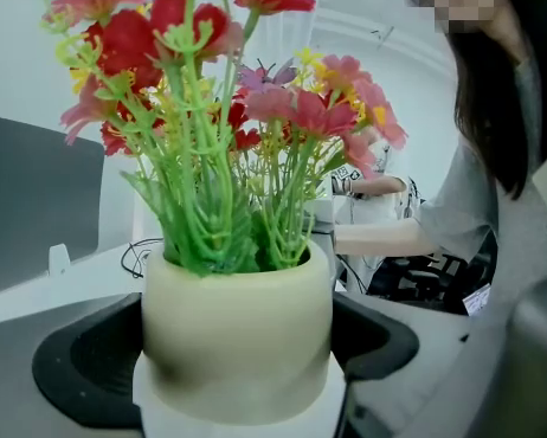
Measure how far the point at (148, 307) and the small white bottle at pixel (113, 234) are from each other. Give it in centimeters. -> Small white bottle not visible
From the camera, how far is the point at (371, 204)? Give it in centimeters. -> 97.8
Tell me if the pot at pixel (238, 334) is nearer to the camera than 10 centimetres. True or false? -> True
